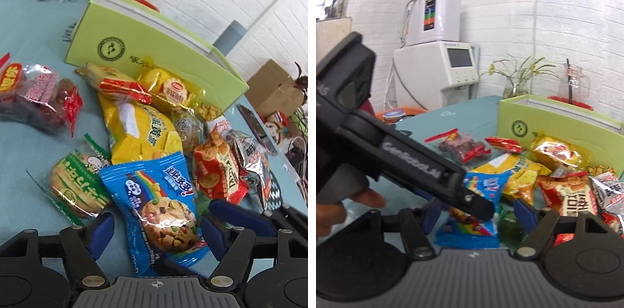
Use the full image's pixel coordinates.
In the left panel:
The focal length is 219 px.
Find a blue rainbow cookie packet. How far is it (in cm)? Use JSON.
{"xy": [159, 205], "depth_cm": 14.6}
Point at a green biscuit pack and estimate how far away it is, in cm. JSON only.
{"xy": [77, 185], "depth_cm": 14.7}
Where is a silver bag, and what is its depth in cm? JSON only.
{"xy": [252, 156], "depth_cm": 27.0}
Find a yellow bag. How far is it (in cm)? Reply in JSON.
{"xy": [144, 129], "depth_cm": 20.5}
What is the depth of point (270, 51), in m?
0.813
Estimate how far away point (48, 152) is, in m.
0.168
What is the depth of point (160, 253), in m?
0.134
